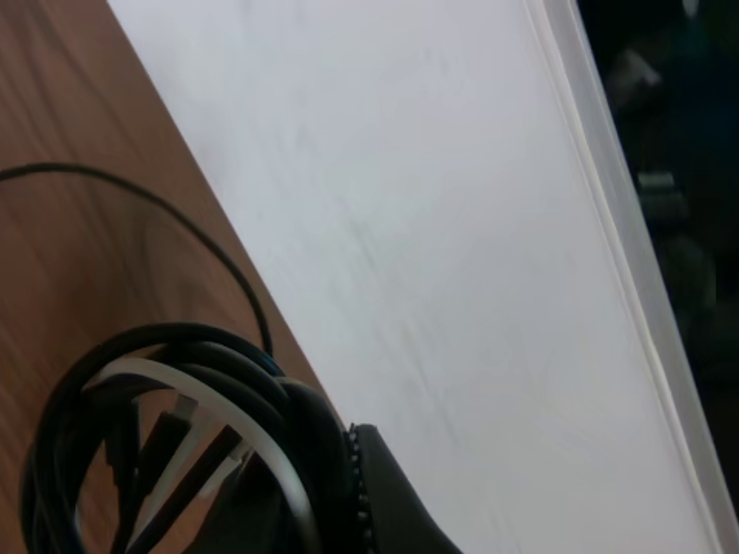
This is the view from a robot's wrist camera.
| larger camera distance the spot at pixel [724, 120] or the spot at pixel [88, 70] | the spot at pixel [724, 120] |
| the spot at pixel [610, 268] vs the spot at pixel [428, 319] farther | the spot at pixel [428, 319] |
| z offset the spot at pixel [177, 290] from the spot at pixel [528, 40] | 9.8 centimeters |
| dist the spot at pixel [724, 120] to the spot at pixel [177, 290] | 189.7 centimeters |
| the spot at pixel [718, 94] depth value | 169.7 centimeters |
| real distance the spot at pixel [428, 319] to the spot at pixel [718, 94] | 170.0 centimeters |
